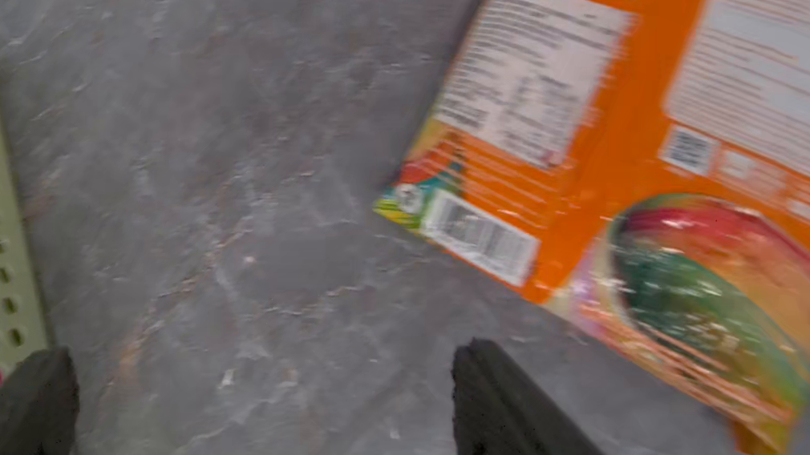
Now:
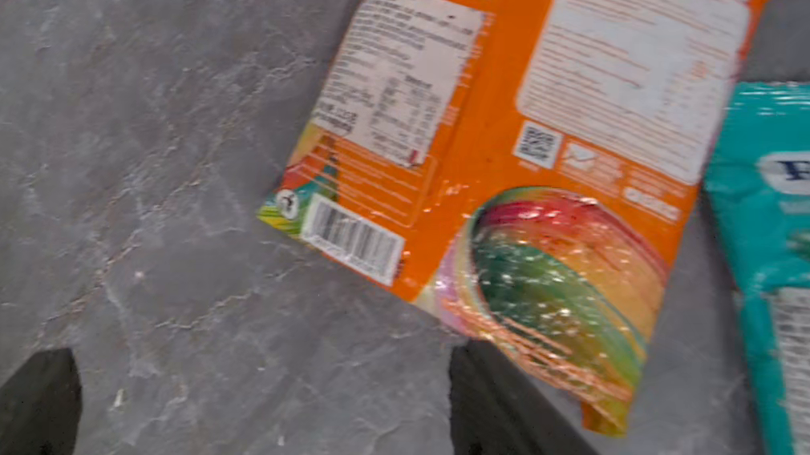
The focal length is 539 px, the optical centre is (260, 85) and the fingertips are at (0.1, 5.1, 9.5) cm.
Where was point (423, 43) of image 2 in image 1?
[559, 42]
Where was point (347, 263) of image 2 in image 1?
[473, 261]
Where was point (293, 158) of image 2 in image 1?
[413, 153]
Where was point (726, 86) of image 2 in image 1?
out of view
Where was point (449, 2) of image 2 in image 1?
[588, 1]
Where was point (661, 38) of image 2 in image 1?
out of view
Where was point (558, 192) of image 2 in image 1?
[713, 200]
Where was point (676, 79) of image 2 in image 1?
out of view
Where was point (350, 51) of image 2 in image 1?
[476, 48]
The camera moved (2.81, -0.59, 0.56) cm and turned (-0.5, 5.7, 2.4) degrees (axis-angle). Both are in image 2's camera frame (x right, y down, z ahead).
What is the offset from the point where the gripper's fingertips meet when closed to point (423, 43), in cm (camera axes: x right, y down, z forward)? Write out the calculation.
Same point in image 1: (559, 42)
Lens distortion: small
With the camera's turn undone = (559, 42) rotated by (0.5, -5.7, -2.4) degrees = (491, 29)
Shift in x = 491 - 423 = 68 px
Pixels from centre = 491 - 260 = 231 px
Depth = (focal length * move right - pixels from centre * move ahead) / shift = (539 * 2.81 - 231 * 0.56) / 68 = (1514.59 - 129.36) / 68 = 1385.23 / 68 = 20.4 cm
Right of the camera = (x - centre x) * depth / focal length = (423 - 260) * 20.4 / 539 = 6.2 cm
Down from the camera = (y - centre y) * depth / focal length = (43 - 85) * 20.4 / 539 = -1.6 cm
Offset = (right, down, depth) - fingertips = (6.2, -1.6, 20.4) - (0.1, 5.1, 9.5) = (6.1, -6.7, 10.9) cm
Would the fingertips close on that exact spot? no
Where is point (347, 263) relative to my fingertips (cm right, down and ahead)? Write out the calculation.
Same point in image 1: (473, 261)
Lens distortion: small
With the camera's turn undone = (473, 261) rotated by (0.5, -5.7, -2.4) degrees = (419, 242)
Shift in x = 419 - 347 = 72 px
Pixels from centre = 419 - 260 = 159 px
Depth = (focal length * move right - pixels from centre * move ahead) / shift = (539 * 2.81 - 159 * 0.56) / 72 = (1514.59 - 89.04) / 72 = 1425.55 / 72 = 19.8 cm
Right of the camera: about 3.2 cm
Down from the camera: about 6.1 cm
Offset = (right, down, depth) - fingertips = (3.2, 6.1, 19.8) - (0.1, 5.1, 9.5) = (3.1, 1.0, 10.3) cm
Would the fingertips close on that exact spot? no
